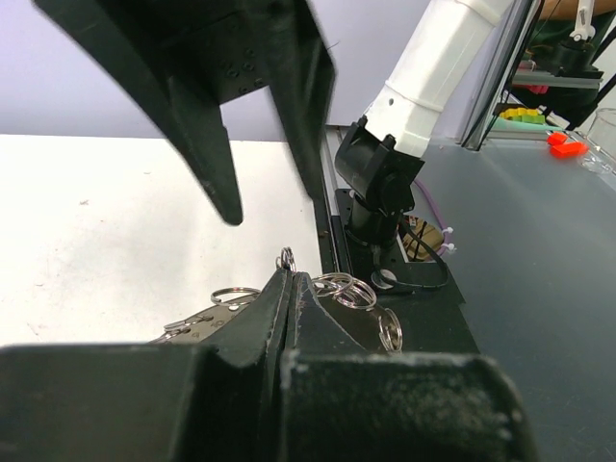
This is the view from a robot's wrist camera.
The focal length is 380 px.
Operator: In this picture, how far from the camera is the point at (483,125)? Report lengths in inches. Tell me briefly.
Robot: I'd estimate 27 in.
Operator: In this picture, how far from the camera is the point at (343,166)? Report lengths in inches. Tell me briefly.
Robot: I'd estimate 17 in.
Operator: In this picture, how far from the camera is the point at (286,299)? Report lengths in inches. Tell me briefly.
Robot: I'd estimate 4 in.
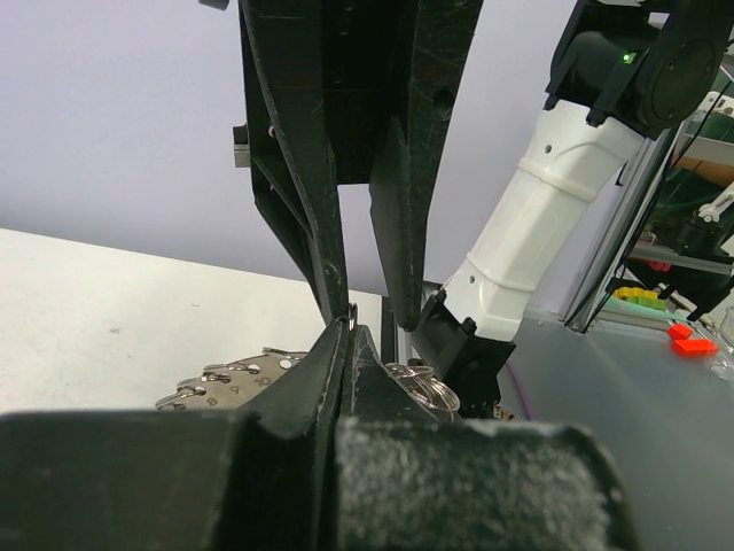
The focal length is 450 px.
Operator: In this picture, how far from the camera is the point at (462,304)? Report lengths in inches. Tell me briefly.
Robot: I'd estimate 15 in.
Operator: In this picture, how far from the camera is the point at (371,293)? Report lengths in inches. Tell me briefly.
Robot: I'd estimate 30 in.
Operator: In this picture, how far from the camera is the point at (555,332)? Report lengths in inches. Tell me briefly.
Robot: I'd estimate 28 in.
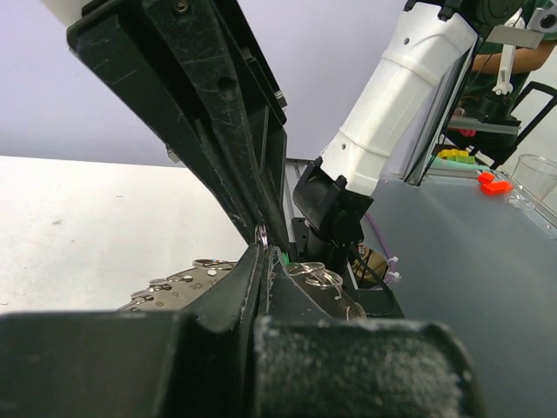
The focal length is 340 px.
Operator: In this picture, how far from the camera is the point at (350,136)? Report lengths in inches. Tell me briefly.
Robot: I'd estimate 15 in.
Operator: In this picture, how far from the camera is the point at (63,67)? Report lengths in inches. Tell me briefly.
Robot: I'd estimate 23 in.
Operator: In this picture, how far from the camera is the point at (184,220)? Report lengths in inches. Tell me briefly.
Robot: I'd estimate 21 in.
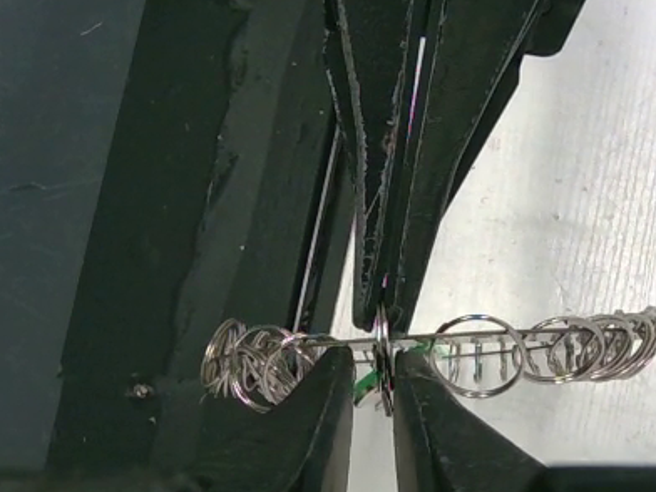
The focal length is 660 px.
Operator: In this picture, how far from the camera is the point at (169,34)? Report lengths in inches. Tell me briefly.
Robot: I'd estimate 16 in.
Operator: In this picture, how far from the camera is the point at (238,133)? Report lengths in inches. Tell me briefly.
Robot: I'd estimate 16 in.
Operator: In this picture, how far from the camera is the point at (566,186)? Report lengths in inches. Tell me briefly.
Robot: I'd estimate 13 in.
